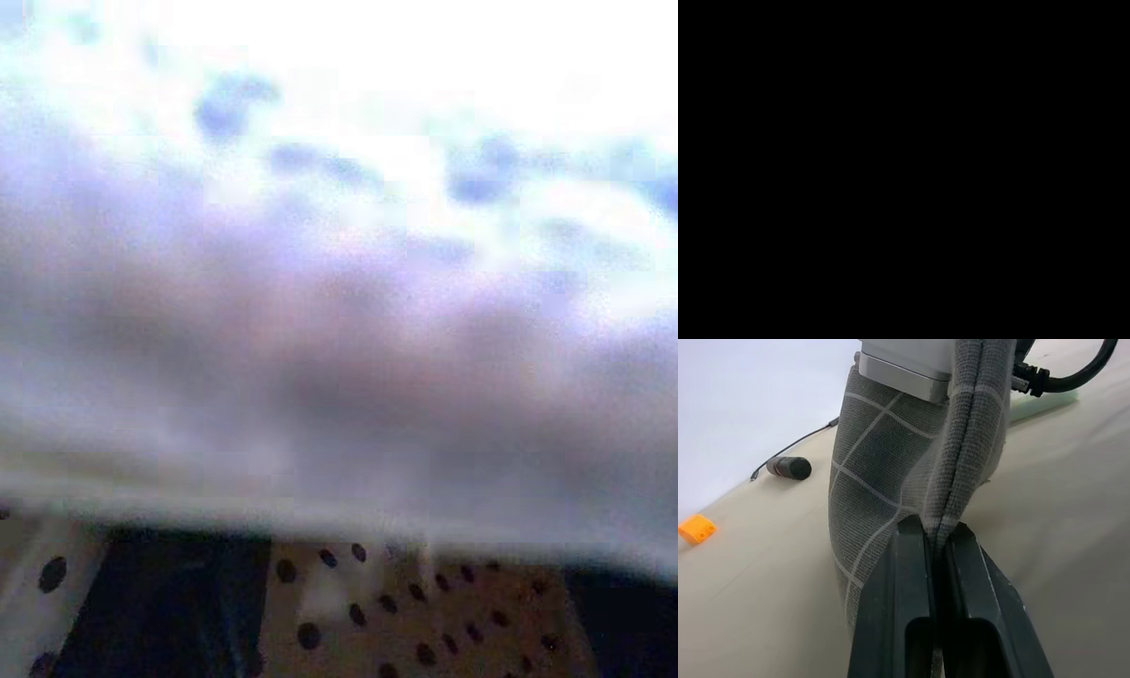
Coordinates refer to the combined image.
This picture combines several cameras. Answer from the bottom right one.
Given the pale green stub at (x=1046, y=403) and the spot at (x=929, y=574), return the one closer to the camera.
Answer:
spot at (x=929, y=574)
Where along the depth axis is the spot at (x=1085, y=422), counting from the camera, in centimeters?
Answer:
23.6
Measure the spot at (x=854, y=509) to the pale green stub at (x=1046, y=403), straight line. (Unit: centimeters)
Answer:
23.4
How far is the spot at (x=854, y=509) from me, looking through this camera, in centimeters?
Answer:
13.0
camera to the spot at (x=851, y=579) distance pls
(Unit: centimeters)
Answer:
11.6
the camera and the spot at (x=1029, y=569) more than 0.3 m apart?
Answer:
no
